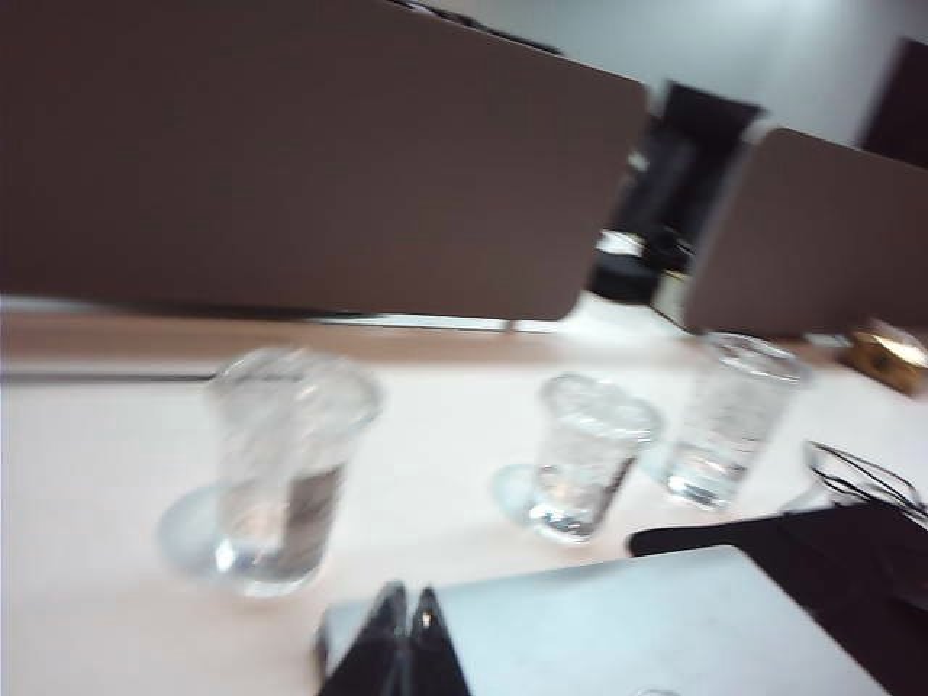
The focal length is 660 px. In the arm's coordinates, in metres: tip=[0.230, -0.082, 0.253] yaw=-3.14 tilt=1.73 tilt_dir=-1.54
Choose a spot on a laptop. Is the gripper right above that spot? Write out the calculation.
Laptop: at (638, 625)
Spot straight below the gripper: below the image
Gap right in the image ≈ 0.151 m
Gap up in the image ≈ 0.258 m
Image right, in the arm's axes = (cos(yaw), sin(yaw)) = (cos(-3.14), sin(-3.14)) = (-1.000, -0.002)
Image up, in the arm's axes = (-sin(yaw), cos(yaw)) = (0.002, -1.000)
Move = gap right × image right + gap up × image up = 0.151 × (-1.000, -0.002) + 0.258 × (0.002, -1.000) = (-0.150, -0.258) m
Target = tip + move = (0.230, -0.082) + (-0.150, -0.258) = (0.080, -0.340) m
Length of the move = √((-0.150)² + (-0.258)²) = 0.298 m
Lined up (within 0.02 m)? 0.298 ≥ 0.02, so no
